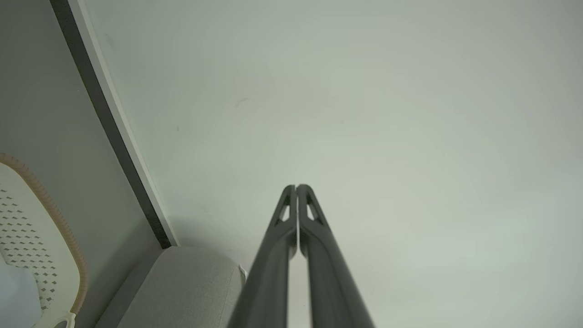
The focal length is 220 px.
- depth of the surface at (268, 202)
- Close to 70.2 centimeters.
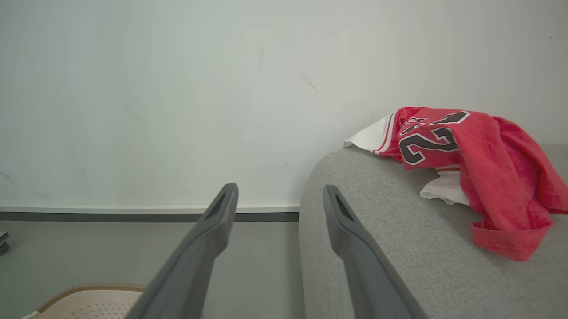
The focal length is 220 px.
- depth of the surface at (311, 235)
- Close to 34.3 centimeters.
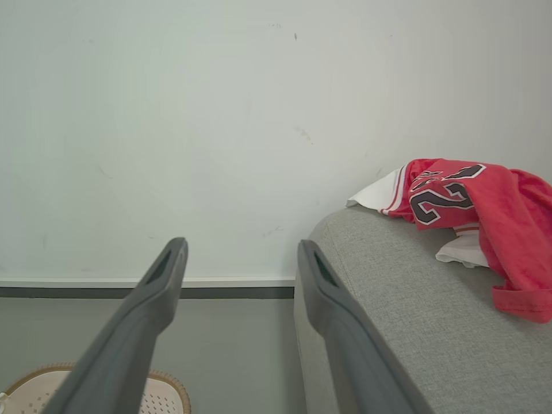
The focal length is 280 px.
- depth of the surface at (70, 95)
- Close to 50.2 centimeters.
